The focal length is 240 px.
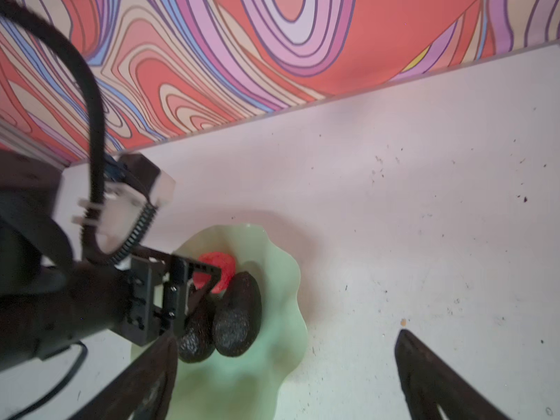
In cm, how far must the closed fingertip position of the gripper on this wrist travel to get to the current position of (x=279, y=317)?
22.4

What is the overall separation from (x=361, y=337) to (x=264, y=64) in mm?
464

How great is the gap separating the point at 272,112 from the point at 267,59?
10.4 cm

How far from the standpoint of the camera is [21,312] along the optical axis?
5.77 inches

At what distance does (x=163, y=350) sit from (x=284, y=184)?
34.4 centimetres

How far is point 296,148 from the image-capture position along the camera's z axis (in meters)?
0.442

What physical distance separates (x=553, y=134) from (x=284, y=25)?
426mm

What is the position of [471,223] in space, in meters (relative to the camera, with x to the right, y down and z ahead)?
(0.246, 0.017, 0.296)

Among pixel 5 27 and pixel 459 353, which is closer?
pixel 459 353

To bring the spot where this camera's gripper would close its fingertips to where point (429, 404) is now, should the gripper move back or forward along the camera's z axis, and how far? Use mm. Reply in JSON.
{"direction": "back", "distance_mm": 18}

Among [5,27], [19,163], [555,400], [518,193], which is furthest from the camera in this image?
[5,27]

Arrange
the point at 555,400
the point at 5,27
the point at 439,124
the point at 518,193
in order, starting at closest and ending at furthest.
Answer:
the point at 555,400 → the point at 518,193 → the point at 439,124 → the point at 5,27

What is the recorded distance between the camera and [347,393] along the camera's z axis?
0.849 feet

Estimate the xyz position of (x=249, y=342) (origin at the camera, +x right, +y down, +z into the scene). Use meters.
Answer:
(-0.035, 0.145, 0.275)

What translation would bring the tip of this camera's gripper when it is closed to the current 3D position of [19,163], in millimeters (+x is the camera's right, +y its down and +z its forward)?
(-145, -74, 38)

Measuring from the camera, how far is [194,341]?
28.2 centimetres

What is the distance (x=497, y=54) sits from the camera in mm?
420

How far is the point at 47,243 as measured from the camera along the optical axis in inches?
5.32

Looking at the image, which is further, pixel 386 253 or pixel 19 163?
pixel 386 253

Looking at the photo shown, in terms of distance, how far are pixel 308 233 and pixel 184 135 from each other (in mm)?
414

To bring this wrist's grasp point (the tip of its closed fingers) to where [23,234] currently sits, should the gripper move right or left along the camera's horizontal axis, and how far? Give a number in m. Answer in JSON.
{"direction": "left", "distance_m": 0.134}

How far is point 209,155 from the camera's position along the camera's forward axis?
509mm

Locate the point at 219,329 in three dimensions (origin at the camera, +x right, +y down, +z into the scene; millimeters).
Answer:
(-70, 131, 276)

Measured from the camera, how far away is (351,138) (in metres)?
0.412

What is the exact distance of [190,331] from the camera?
28.3cm

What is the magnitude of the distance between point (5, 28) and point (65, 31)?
0.104m

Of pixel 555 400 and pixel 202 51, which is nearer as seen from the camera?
pixel 555 400
